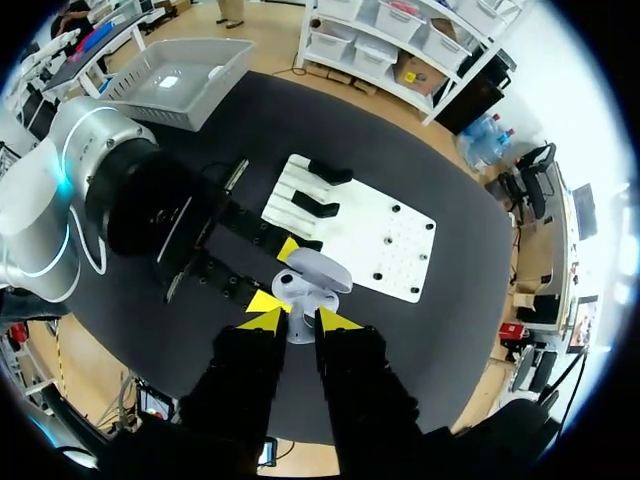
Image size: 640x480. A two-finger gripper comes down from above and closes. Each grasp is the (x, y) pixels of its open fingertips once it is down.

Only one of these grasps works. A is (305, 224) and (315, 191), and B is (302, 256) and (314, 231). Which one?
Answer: A

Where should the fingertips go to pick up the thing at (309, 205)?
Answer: [[307, 221], [317, 196]]

